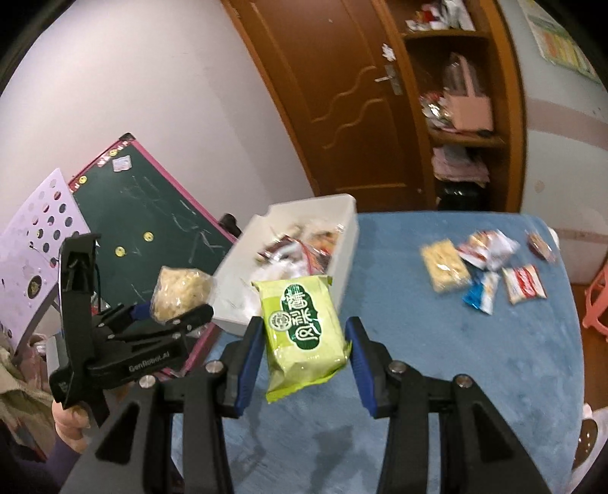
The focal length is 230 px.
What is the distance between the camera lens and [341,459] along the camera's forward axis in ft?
0.681

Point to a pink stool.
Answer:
(597,304)

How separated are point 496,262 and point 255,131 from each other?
4.353 feet

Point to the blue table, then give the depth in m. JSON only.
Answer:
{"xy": [475, 361], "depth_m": 0.227}

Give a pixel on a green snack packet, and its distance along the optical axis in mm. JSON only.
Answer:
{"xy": [304, 323], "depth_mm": 105}

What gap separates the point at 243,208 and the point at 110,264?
773mm

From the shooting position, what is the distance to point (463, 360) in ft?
0.779

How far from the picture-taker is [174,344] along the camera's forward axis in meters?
0.142

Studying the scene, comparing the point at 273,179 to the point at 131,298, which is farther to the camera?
the point at 273,179

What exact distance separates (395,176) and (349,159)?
325 mm

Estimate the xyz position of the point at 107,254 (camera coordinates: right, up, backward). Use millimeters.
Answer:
(-574, 19, -499)

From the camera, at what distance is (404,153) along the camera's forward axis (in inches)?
49.18

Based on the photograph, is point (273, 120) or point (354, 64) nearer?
point (354, 64)

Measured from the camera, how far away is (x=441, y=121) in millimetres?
762

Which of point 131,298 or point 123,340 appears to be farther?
point 131,298

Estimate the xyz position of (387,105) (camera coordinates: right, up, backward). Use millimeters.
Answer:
(475, 900, -1061)

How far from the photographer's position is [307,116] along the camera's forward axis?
1318 millimetres

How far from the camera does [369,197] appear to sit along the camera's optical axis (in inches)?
63.26

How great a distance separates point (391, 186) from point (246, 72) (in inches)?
48.08

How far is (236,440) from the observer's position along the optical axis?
26.5 centimetres
